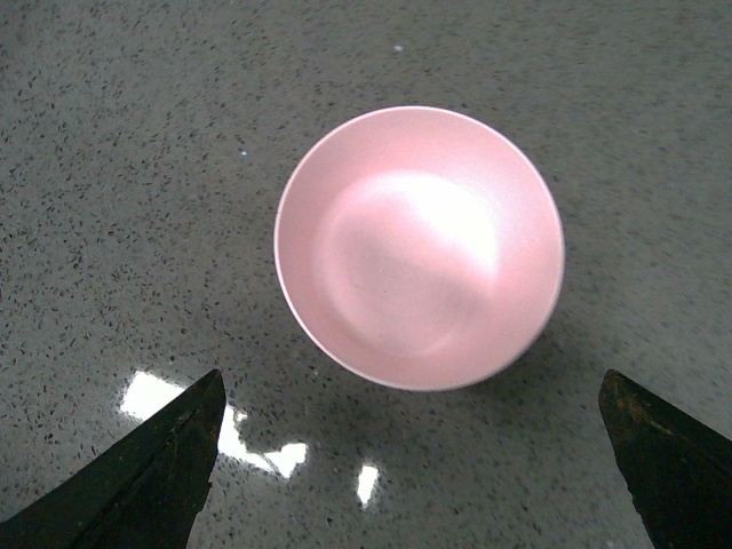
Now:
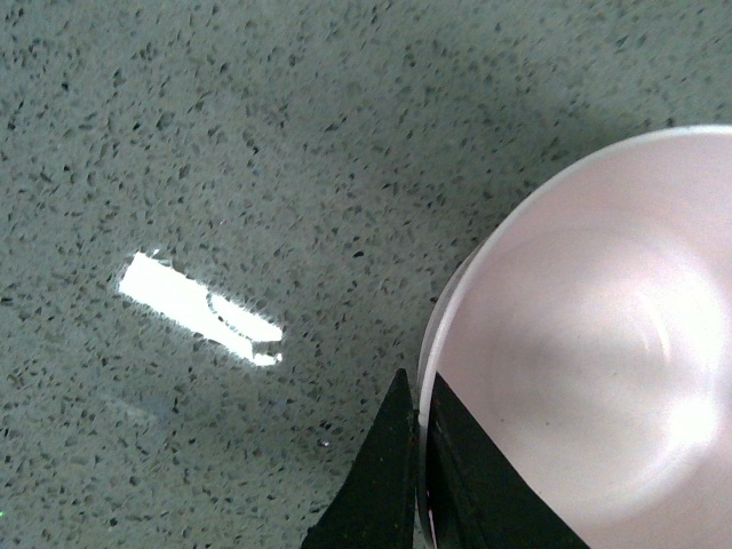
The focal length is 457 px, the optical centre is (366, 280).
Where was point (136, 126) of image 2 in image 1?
[179, 137]
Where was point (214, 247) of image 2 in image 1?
[223, 193]
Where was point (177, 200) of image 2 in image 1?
[202, 171]
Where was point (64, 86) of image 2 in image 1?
[142, 122]
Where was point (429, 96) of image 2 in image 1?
[332, 108]
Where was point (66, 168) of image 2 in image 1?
[143, 161]
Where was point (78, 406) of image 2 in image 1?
[150, 287]
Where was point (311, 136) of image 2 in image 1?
[272, 134]
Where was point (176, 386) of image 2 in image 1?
[206, 270]
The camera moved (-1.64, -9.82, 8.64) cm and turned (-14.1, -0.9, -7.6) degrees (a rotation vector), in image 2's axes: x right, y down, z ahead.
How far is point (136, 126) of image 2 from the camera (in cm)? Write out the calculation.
In image 1: (179, 137)
Lens distortion: small
Without the rotation = (179, 137) rotated by (14.1, 0.9, 7.6) degrees = (195, -25)
Parallax in y = -25 - 126 = -151 px
Pixels from centre = -25 - 280 = -305 px
Depth = (focal length · move down - pixels from centre · move ahead) / parallax = (457 · (-9.82) - (-305) · 8.64) / (-151) = (-4487.74 - (-2635.2)) / (-151) = -1852.54 / (-151) = 12.3 cm
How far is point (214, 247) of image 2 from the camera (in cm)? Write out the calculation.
In image 1: (223, 193)
Lens distortion: small
Without the rotation = (223, 193) rotated by (14.1, 0.9, 7.6) degrees = (240, 49)
Parallax in y = 49 - 247 = -198 px
Pixels from centre = 49 - 280 = -231 px
Depth = (focal length · move down - pixels from centre · move ahead) / parallax = (457 · (-9.82) - (-231) · 8.64) / (-198) = (-4487.74 - (-1995.84)) / (-198) = -2491.9 / (-198) = 12.6 cm
